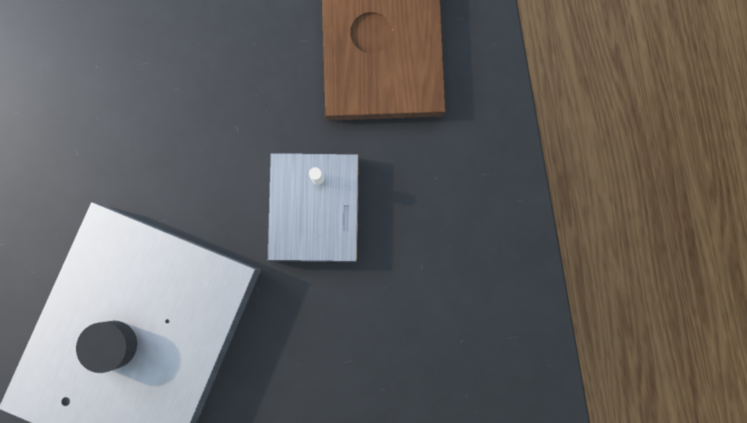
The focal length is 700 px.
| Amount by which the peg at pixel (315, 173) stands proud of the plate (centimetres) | 3 |
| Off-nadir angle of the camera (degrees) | 6 |
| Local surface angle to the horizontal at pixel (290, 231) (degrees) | 0 |
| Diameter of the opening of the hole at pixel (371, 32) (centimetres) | 4 |
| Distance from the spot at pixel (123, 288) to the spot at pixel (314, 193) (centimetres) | 20 |
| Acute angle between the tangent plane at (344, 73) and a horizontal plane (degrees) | 0 |
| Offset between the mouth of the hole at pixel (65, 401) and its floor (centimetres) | 1 |
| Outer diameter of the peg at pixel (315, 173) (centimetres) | 1 |
